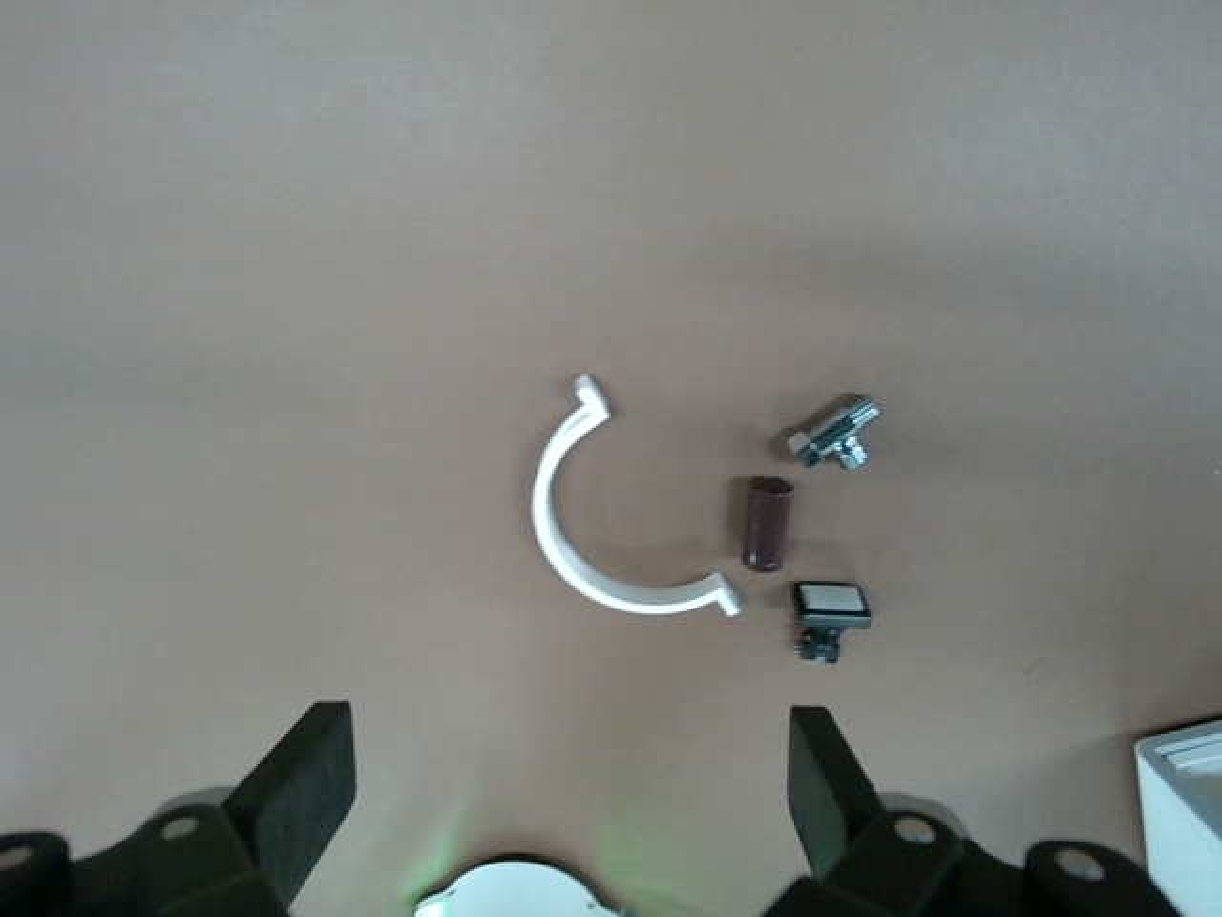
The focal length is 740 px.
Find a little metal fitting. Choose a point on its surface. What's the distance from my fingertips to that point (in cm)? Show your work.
Where the fingertips would meet: pixel (570, 746), depth ≈ 16.4 cm
Little metal fitting: pixel (829, 438), depth ≈ 48.0 cm
Forward = object depth − fingertip depth = 48.0 − 16.4 = 31.6 cm
Right of the fingertips ≈ 14.8 cm
Down from the fingertips ≈ -8.1 cm
Total distance = √(forward² + right² + down²) = √(31.6² + 14.8² + (-8.1)²) = 35.8 cm
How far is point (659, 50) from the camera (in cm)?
41.2
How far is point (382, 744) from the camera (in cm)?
60.4
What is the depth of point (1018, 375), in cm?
48.1
